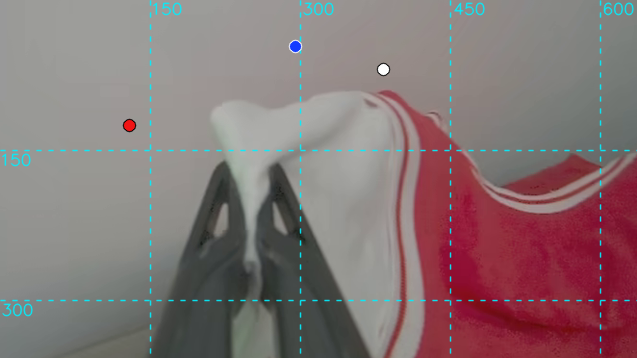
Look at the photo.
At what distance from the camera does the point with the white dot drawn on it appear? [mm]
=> 401 mm.
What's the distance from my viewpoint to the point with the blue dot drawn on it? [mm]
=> 356 mm.
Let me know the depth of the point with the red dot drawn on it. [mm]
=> 356 mm.
